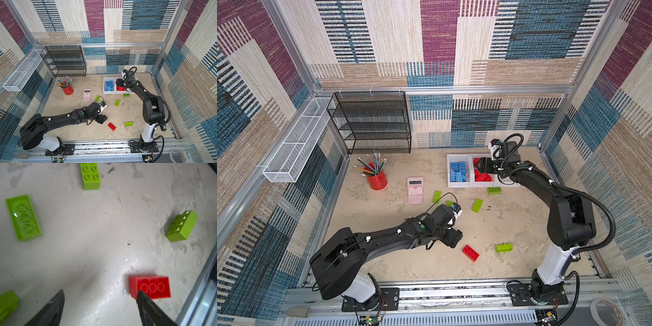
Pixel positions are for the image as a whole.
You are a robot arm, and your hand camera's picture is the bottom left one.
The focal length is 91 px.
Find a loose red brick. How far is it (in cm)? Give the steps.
Location: (153, 287)
Opposite edges: (129, 288), (169, 286)
Apparent size = √((169 − 129)² + (288 − 286)²) = 40 px
Real size ≈ 6.8 cm
Distance = focal length × real size ÷ apparent size = 91 × 6.8 ÷ 40 = 15.5 cm
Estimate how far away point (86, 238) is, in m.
0.164
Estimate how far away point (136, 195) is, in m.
0.203
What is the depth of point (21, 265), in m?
0.137
